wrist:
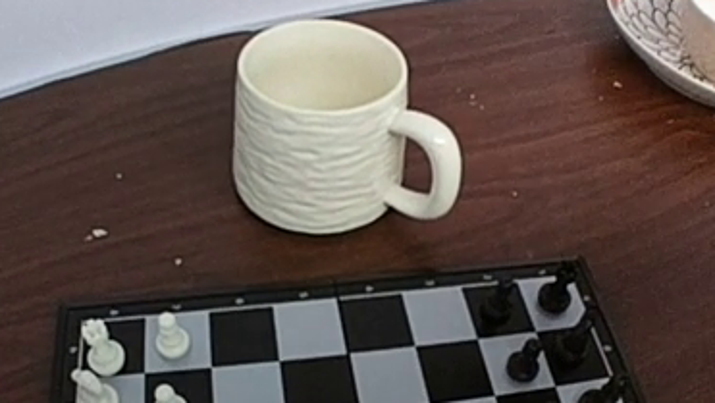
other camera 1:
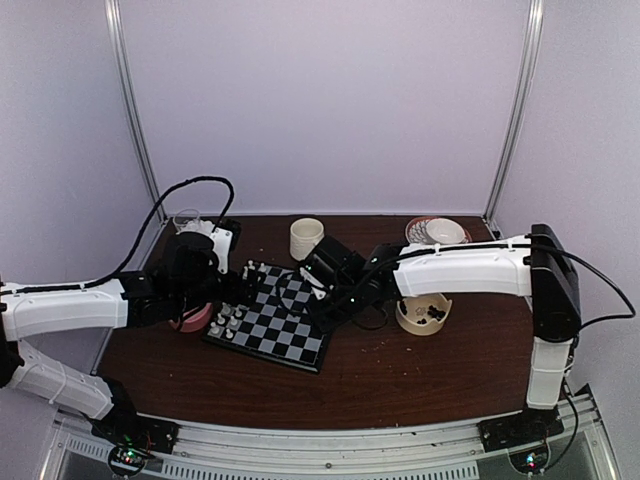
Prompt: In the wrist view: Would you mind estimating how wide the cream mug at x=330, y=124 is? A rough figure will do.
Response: 11 centimetres

